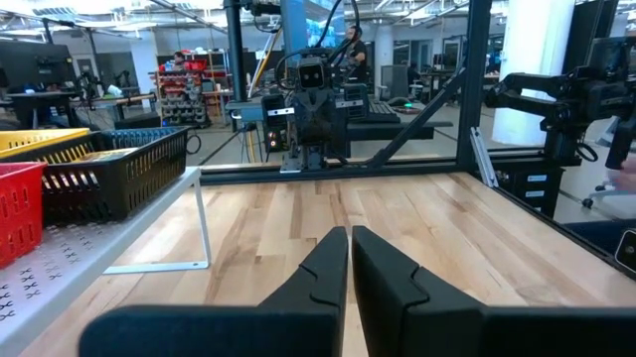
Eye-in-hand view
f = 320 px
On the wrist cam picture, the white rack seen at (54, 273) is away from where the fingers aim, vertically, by 6.1cm down.
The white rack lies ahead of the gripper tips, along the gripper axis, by 6.2cm.
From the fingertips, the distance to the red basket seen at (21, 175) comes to 21.9cm.
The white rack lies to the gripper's left.
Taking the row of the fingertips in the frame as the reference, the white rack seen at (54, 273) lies below it.
